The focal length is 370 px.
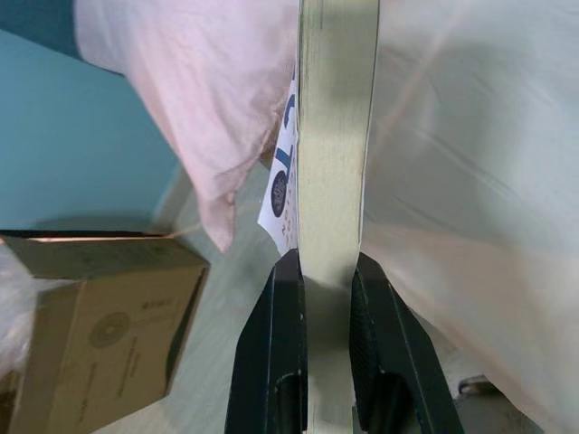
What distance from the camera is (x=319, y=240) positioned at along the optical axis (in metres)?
0.082

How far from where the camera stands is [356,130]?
0.076 m

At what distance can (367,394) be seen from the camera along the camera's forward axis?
7.1 cm

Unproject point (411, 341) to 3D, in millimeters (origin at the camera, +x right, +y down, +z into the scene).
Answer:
(23, 25, 70)

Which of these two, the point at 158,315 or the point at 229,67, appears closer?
the point at 229,67

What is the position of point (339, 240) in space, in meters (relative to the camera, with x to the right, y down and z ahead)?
(0.011, 0.006, 0.082)

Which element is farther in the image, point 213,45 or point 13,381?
point 13,381

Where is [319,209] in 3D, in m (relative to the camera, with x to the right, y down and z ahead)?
(0.006, -0.001, 0.080)

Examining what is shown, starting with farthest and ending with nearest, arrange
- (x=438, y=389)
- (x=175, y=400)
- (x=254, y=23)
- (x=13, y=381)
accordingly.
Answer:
(x=175, y=400), (x=13, y=381), (x=254, y=23), (x=438, y=389)

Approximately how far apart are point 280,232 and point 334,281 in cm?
7.7

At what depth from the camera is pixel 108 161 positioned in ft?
2.806

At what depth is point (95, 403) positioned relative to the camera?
85.5 centimetres

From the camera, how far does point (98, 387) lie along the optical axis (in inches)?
33.38

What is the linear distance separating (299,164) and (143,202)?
38.63 inches

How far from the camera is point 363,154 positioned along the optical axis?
0.252ft

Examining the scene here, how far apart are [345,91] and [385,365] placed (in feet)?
0.176

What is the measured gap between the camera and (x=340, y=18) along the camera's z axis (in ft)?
0.237

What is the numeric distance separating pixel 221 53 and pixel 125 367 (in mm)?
862

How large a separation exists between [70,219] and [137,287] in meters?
0.236

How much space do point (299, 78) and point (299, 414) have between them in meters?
0.067

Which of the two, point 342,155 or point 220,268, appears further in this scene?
point 220,268

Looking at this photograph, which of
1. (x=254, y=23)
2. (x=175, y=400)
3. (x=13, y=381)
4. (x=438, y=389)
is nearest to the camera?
(x=438, y=389)

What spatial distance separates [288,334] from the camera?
69 mm
